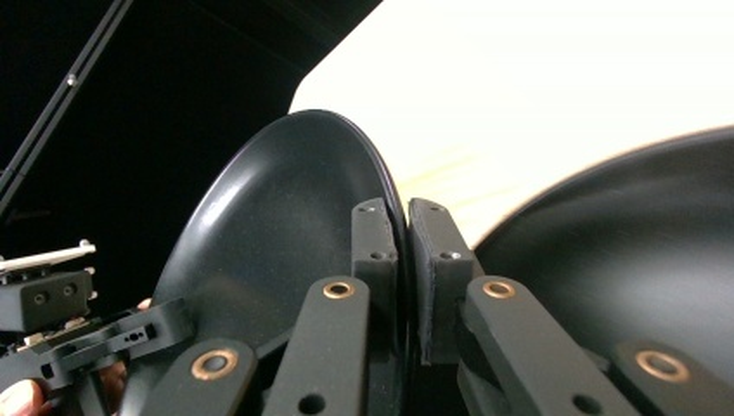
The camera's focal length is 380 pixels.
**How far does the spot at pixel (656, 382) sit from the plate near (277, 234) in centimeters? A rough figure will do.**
17 centimeters

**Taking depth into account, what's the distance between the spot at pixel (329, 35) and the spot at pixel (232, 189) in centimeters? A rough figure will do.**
136 centimeters

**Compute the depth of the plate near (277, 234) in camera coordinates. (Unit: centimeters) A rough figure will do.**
20 centimeters

